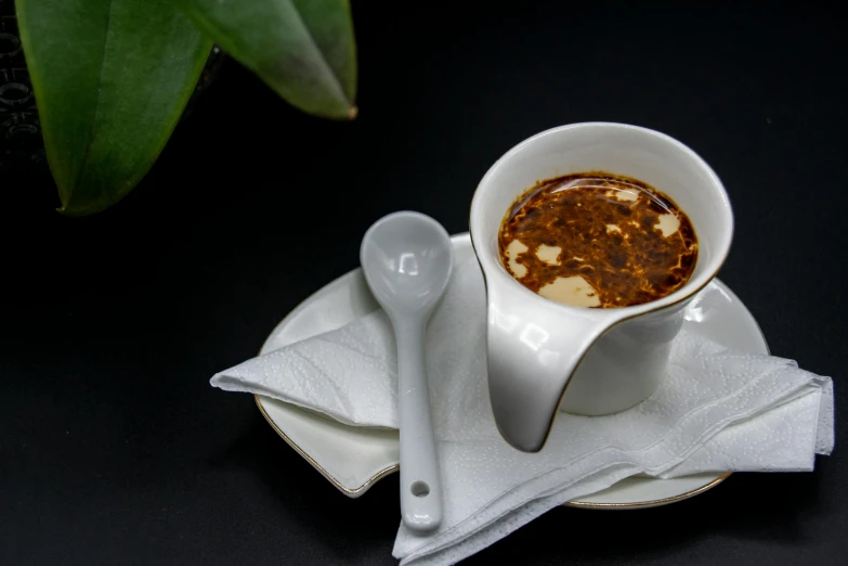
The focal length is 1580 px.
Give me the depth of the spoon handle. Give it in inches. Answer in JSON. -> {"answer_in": 16.6}
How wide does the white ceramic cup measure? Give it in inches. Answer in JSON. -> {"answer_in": 2.3}
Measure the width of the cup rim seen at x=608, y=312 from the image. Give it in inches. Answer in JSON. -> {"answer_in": 2.6}
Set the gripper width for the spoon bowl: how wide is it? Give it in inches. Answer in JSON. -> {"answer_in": 1.0}
